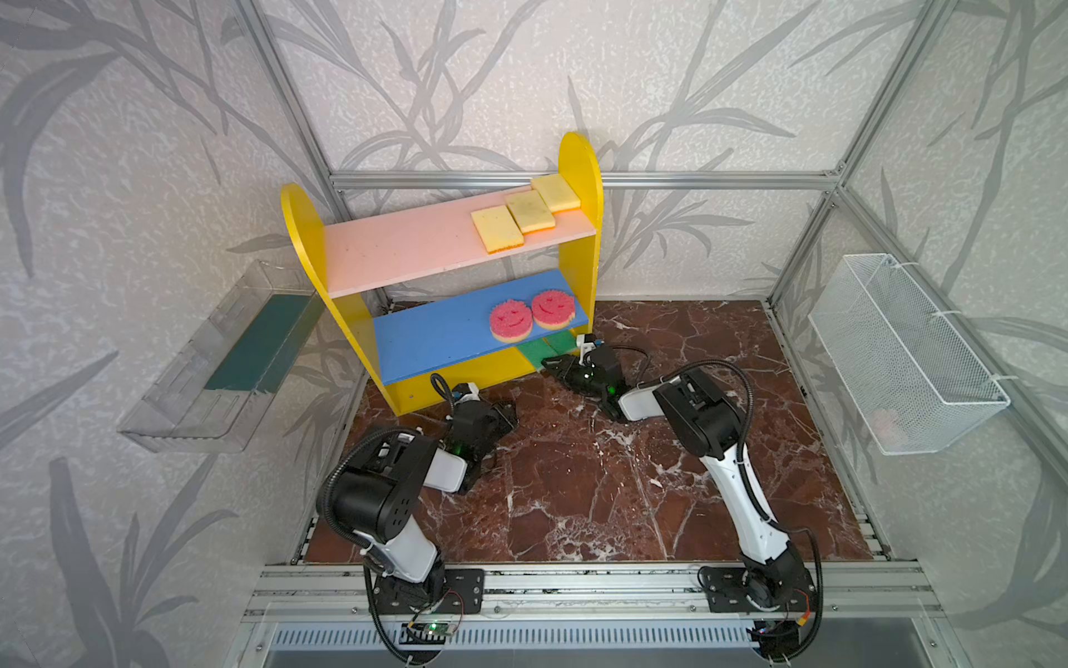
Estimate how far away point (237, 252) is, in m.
0.72
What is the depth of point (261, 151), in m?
0.78
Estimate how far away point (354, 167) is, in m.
0.95
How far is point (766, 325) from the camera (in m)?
1.19
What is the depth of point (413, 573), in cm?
61.1
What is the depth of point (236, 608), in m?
0.72
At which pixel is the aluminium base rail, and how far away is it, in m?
(662, 592), 0.766 m
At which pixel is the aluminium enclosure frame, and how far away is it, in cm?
(808, 177), 96.9 cm
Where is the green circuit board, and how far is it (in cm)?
(410, 632), 72.0 cm
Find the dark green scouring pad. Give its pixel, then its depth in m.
(257, 372), 0.611 m
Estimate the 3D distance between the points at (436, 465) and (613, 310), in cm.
74.8
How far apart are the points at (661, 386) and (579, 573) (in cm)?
40.5
